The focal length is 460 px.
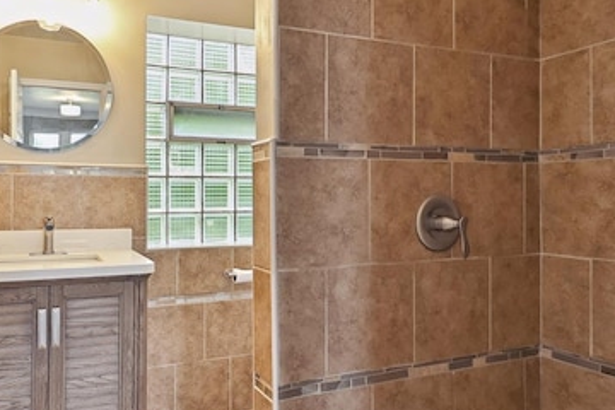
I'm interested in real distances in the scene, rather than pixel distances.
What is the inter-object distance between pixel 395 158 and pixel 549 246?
0.64 meters

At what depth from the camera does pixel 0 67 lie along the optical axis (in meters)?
2.15

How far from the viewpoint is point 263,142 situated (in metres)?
1.23

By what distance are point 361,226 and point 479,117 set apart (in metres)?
0.54

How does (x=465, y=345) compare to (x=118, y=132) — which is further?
(x=118, y=132)

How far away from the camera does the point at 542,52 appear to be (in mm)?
1668

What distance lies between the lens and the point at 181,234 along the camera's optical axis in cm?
272

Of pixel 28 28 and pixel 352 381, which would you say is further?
pixel 28 28

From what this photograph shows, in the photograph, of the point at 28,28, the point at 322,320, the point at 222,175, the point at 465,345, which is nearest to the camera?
the point at 322,320

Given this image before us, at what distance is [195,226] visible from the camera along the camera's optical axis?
278 centimetres

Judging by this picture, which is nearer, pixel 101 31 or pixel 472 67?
pixel 472 67

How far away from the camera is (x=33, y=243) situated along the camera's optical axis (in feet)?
7.01

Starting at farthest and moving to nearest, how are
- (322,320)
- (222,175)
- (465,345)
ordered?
1. (222,175)
2. (465,345)
3. (322,320)

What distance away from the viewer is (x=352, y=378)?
129cm

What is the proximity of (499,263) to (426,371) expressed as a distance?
420mm

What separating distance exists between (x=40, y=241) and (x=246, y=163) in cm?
131

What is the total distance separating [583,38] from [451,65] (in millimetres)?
402

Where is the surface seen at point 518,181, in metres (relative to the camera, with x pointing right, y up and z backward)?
(0.65, 0.07, -1.62)

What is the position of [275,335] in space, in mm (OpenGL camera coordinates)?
(-88, -339, -1185)

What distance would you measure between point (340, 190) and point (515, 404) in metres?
0.93

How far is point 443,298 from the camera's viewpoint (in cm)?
145

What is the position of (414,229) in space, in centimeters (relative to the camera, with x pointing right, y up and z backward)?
(30, -8, -141)
